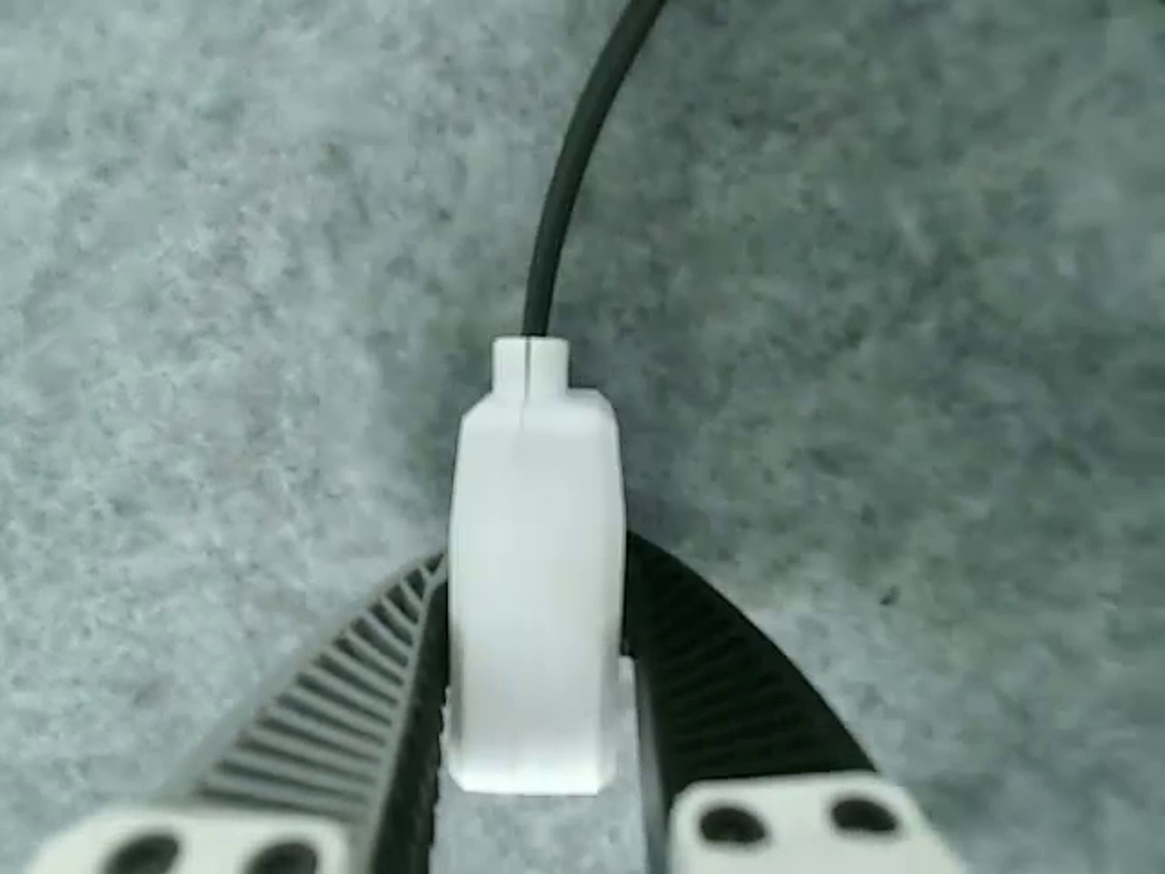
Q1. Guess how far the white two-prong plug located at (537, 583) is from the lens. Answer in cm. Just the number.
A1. 10.0

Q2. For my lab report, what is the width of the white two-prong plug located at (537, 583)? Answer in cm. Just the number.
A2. 2.1

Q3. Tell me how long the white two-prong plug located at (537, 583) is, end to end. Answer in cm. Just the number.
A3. 5.6

